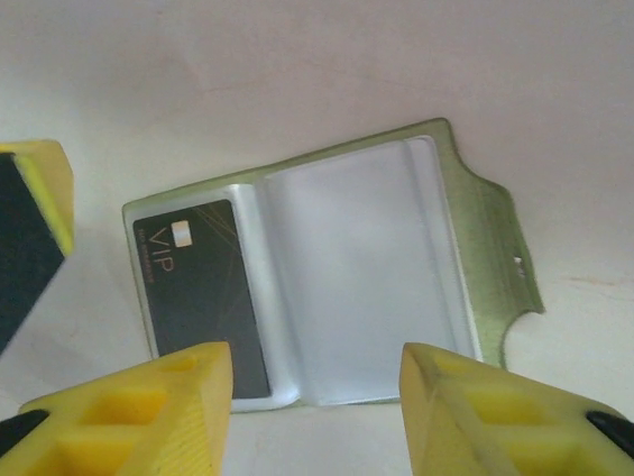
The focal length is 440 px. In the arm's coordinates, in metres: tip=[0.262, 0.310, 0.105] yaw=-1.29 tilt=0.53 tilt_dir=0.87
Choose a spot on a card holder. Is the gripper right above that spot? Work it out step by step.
Card holder: at (357, 264)
Going straight down, the gripper lands at: (381, 285)
Error right in the picture ≈ -0.009 m
Error up in the picture ≈ 0.008 m
Picture right, in the arm's axes = (cos(yaw), sin(yaw)) = (cos(-1.29), sin(-1.29)) = (0.277, -0.961)
Picture up, in the arm's axes = (-sin(yaw), cos(yaw)) = (0.961, 0.277)
Move = error right · picture right + error up · picture up = -0.009 · (0.277, -0.961) + 0.008 · (0.961, 0.277) = (0.005, 0.011) m
Goal = tip + move = (0.262, 0.310) + (0.005, 0.011) = (0.267, 0.321) m
Length of the move = √(0.005² + 0.011²) = 0.012 m
Lined up (within 0.02 m)? 0.012 < 0.02, so yes
